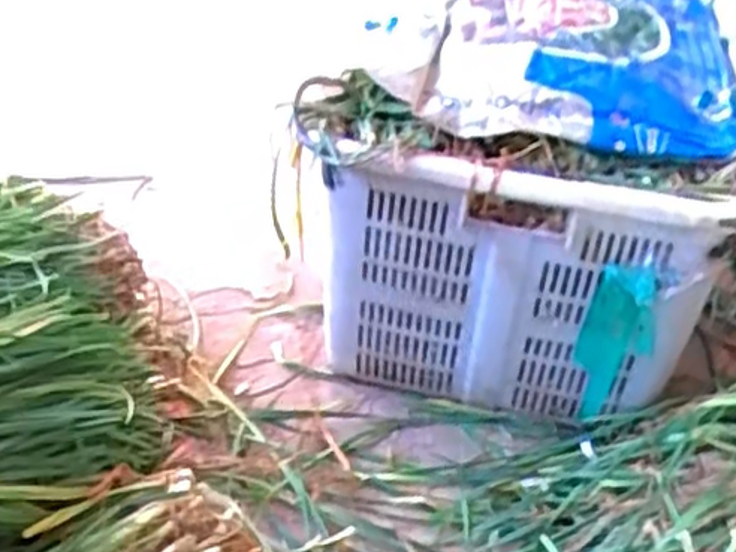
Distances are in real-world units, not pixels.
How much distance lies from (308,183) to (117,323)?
250 mm

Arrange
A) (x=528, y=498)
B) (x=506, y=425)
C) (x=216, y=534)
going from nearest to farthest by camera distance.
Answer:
(x=216, y=534) → (x=528, y=498) → (x=506, y=425)

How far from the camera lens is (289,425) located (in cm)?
105.6

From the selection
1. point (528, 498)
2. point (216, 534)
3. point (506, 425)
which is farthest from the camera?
point (506, 425)

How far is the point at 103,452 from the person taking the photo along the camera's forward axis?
0.898 metres

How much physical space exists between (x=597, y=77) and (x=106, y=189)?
726 millimetres

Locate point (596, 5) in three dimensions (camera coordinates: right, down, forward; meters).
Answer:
(0.259, -0.307, 1.092)

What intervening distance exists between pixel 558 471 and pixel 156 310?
0.472 meters

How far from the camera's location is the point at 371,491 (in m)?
1.006

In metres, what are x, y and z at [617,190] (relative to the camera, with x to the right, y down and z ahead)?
(0.232, -0.080, 0.898)

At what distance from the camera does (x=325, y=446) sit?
1.040 m

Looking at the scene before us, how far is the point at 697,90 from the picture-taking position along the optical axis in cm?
99.9

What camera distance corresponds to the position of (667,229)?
88.2 cm

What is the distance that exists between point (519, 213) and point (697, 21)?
42.2cm

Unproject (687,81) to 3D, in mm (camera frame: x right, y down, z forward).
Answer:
(332, -202, 1005)

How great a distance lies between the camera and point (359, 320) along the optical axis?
105.6 cm

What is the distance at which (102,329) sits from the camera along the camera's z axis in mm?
955

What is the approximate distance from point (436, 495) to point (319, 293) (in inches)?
11.93

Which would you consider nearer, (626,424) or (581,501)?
(581,501)

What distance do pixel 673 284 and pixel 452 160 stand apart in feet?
0.774

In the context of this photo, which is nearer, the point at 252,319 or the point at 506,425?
the point at 506,425

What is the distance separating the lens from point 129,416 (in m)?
0.921
